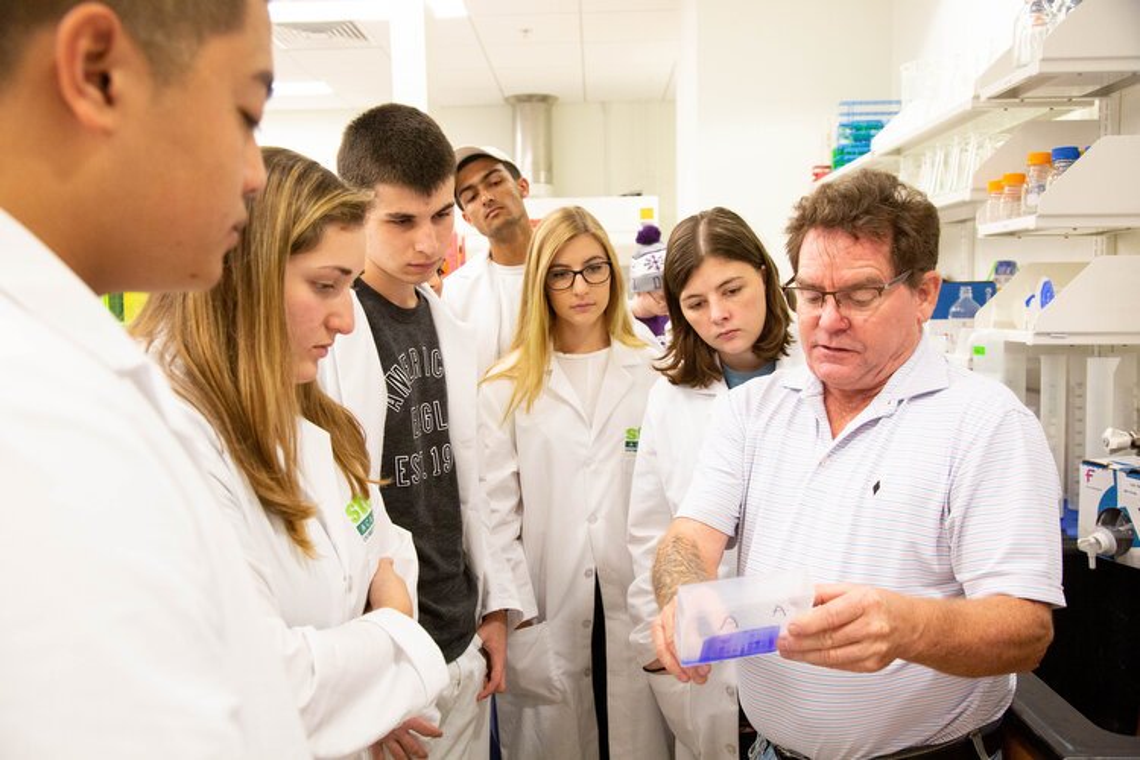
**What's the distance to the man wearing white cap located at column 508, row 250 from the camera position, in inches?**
The camera is 92.8 in from the man wearing white cap located at column 508, row 250.

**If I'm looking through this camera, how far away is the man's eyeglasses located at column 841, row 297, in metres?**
It's about 1.457 m away.

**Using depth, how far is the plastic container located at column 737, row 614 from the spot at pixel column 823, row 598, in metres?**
It's about 0.104 m.

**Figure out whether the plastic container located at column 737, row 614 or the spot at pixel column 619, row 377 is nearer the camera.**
The plastic container located at column 737, row 614, I think.

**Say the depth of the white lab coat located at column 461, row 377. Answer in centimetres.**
182.1 cm, roughly.

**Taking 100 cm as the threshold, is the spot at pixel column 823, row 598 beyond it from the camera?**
yes

